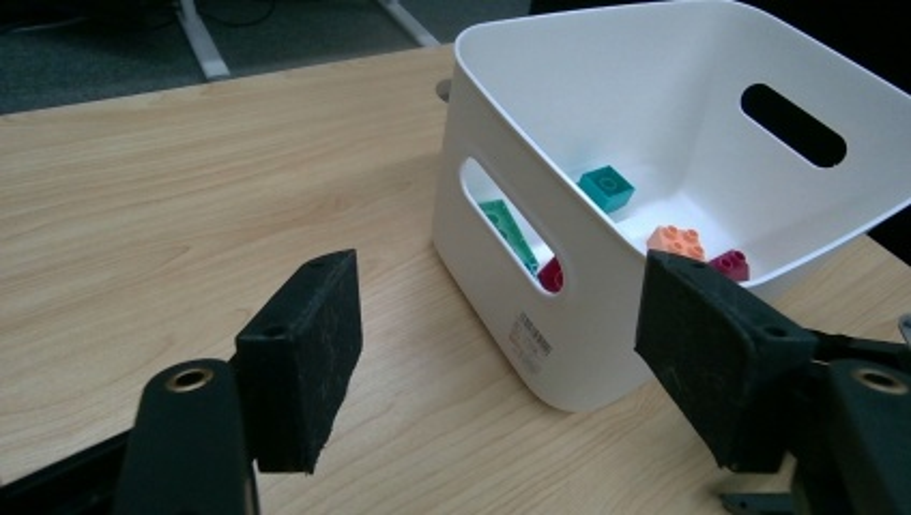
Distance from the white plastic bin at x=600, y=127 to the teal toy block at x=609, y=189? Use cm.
4.9
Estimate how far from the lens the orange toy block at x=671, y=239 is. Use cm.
34.5
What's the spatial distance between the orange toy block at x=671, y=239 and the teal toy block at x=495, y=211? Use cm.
13.3
